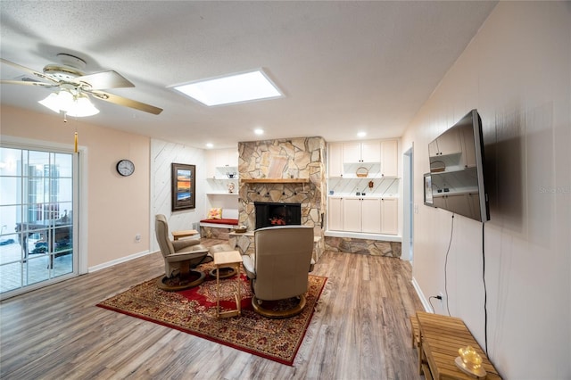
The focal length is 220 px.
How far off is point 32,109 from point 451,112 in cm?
510

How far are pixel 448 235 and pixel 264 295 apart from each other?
6.32 feet

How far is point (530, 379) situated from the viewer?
964mm

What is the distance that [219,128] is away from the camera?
3922mm

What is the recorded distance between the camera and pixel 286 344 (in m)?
2.01

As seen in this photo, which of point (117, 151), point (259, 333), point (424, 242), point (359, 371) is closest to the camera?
point (359, 371)

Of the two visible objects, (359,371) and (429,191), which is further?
(429,191)

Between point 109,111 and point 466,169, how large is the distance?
161 inches

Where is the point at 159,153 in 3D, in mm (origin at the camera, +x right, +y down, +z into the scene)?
(-2924, -837, 5043)

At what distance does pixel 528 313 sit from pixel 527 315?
0.01 metres

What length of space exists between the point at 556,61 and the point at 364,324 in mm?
2426

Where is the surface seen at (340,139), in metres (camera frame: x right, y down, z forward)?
(1.23, -1.13, 4.87)

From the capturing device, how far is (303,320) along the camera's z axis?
238 centimetres

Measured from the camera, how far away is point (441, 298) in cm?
212

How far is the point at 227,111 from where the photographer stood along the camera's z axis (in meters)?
3.00

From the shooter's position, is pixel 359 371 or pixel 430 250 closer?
pixel 359 371

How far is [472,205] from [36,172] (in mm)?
5097

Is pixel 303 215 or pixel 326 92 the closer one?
pixel 326 92

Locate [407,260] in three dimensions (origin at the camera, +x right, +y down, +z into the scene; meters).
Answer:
(2.43, 1.40, 4.34)

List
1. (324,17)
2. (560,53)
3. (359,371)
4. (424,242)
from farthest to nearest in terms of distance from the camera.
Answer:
(424,242), (359,371), (324,17), (560,53)

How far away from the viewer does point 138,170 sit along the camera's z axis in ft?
15.1

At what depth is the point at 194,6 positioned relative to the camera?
1247 millimetres

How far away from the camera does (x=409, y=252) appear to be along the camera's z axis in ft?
14.4
